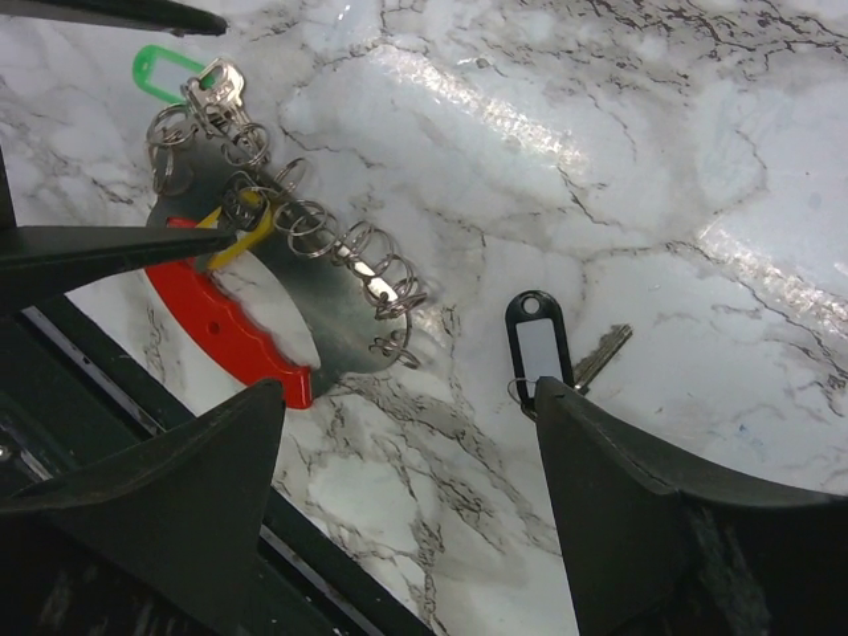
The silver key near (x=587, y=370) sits 8.5cm from the gripper's fingertips.
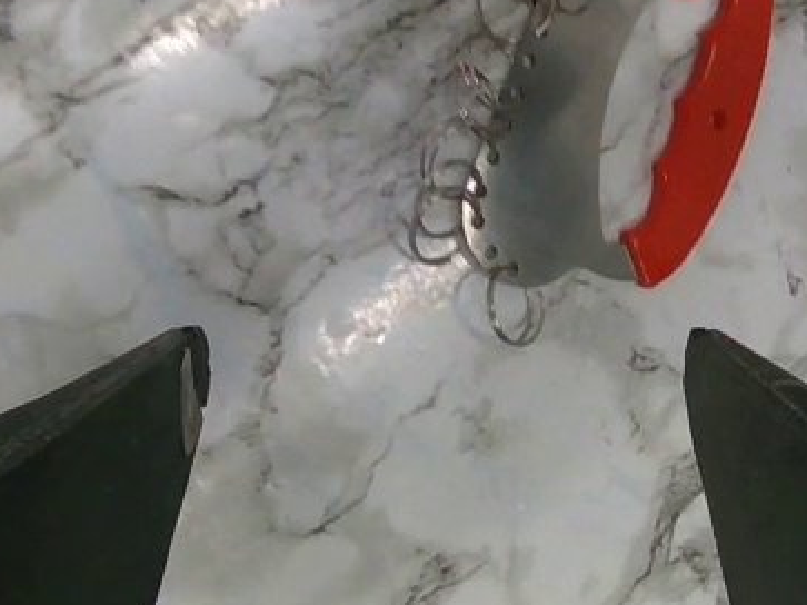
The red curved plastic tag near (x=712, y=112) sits 16.8cm from the gripper's fingertips.
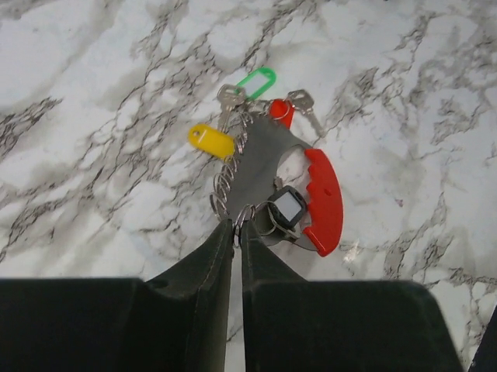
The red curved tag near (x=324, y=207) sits 7.5cm from the gripper's fingertips.
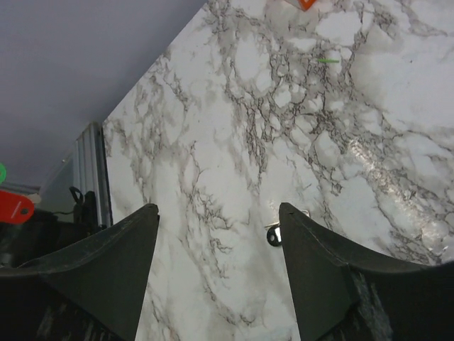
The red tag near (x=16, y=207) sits 41.4cm from the gripper's fingertips.
